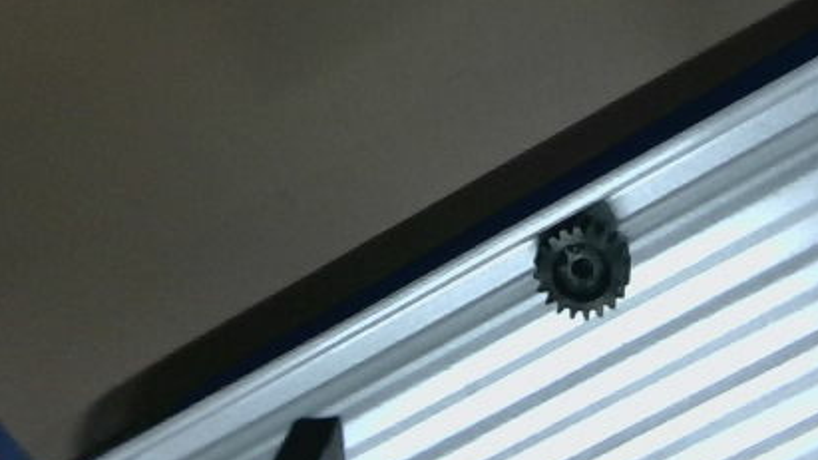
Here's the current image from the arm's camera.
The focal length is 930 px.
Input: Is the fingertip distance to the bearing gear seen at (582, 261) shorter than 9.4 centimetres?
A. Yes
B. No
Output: A. Yes
